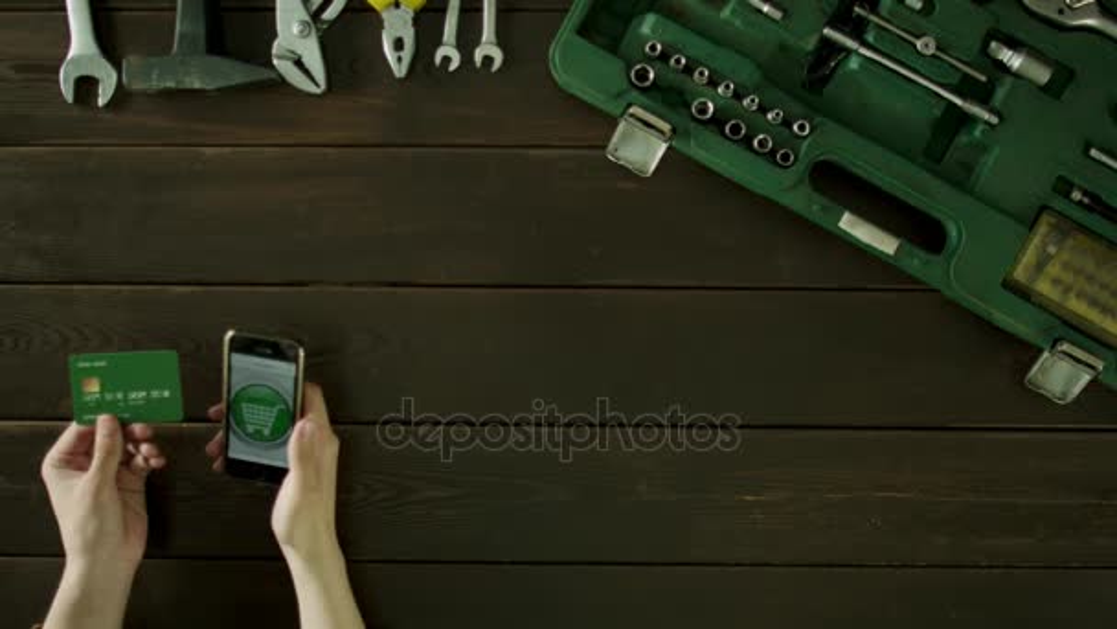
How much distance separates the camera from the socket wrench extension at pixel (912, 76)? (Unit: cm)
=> 95.2
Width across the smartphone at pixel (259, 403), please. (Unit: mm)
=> 61
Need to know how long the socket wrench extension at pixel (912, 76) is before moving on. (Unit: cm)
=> 14.9
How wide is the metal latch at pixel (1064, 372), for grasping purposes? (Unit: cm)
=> 4.5
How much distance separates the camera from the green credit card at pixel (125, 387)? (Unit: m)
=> 0.999
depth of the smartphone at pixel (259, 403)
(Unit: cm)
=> 99.2
